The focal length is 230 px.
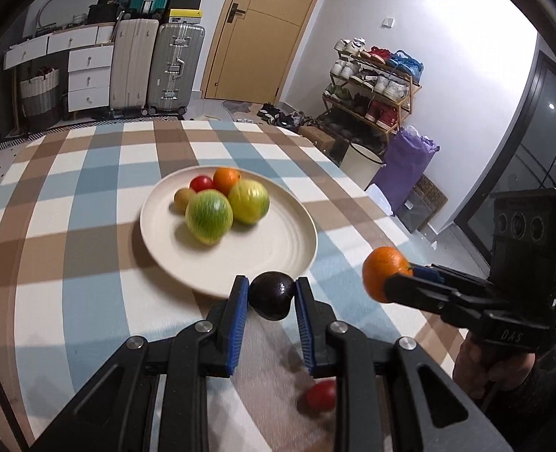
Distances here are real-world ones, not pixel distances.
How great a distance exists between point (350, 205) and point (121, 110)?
5.659ft

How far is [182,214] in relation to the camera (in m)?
0.249

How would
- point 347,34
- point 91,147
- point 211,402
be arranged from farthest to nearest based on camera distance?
point 347,34, point 91,147, point 211,402

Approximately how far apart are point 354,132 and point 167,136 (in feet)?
4.912

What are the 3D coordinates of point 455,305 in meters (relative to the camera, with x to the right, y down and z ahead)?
(0.109, 0.049, 0.102)

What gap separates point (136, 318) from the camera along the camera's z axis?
15.3 centimetres

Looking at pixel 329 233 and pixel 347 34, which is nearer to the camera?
pixel 329 233

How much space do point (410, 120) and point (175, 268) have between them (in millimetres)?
1719

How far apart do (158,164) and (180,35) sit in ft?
4.866

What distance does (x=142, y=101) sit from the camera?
1281 mm

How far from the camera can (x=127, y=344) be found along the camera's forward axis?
6.3 centimetres

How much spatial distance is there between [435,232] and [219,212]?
5.267 feet

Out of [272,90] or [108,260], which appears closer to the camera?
[108,260]

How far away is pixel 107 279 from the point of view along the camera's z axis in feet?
0.537

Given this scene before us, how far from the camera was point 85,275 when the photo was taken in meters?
0.154

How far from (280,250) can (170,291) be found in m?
0.130

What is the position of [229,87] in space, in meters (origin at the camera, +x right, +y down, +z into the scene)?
(-0.494, -1.421, 2.015)

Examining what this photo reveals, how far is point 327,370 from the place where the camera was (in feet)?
0.223

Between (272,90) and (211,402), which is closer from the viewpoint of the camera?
(211,402)

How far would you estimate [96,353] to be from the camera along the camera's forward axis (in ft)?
0.380

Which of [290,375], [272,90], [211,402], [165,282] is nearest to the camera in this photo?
[211,402]

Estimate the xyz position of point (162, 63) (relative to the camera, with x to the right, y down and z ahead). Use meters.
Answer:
(-0.793, -1.127, 1.137)

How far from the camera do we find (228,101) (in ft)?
6.841
